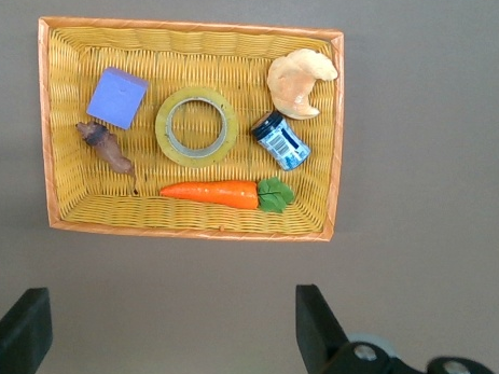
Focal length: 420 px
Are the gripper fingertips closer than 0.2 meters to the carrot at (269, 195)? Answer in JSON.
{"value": false}
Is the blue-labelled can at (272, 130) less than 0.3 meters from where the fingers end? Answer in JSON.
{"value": false}
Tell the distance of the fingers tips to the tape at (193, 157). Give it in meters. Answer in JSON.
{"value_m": 0.418}
